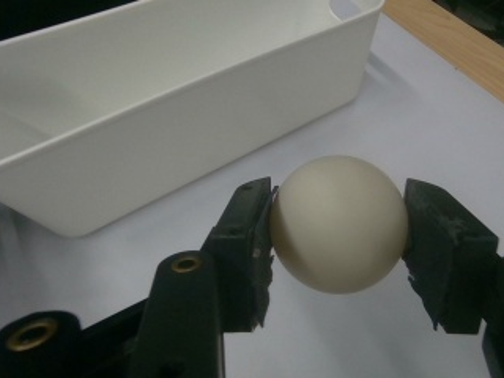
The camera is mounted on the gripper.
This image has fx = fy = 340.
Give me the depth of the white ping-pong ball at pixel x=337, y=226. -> Measured from the camera, the white ping-pong ball at pixel x=337, y=226 is 89 millimeters away.
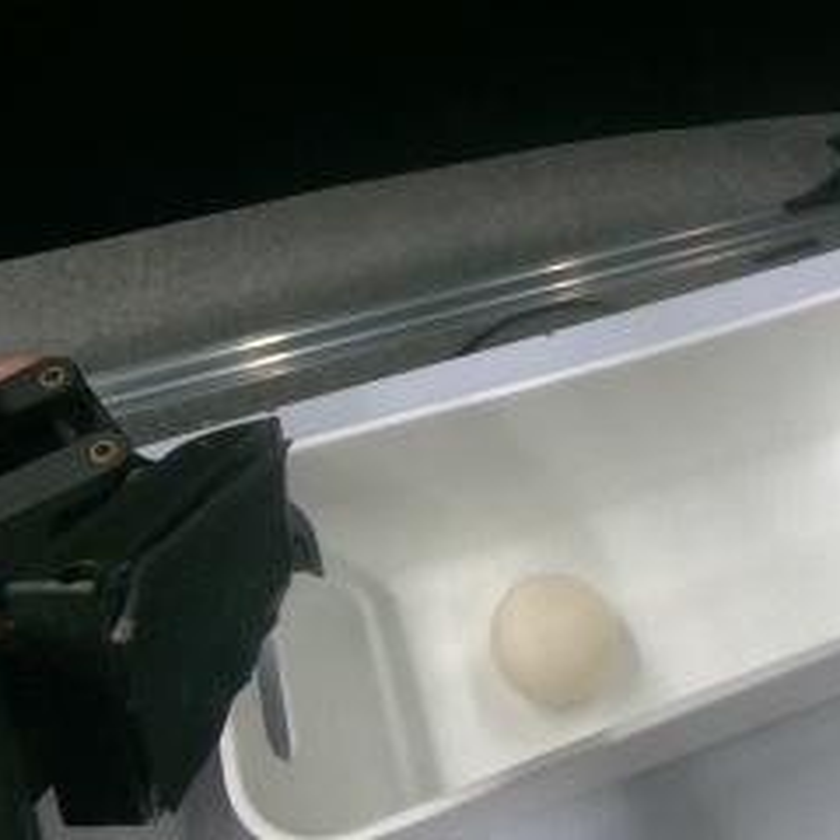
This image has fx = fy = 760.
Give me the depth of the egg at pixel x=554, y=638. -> Measured from the camera, the egg at pixel x=554, y=638 is 266 millimeters away.
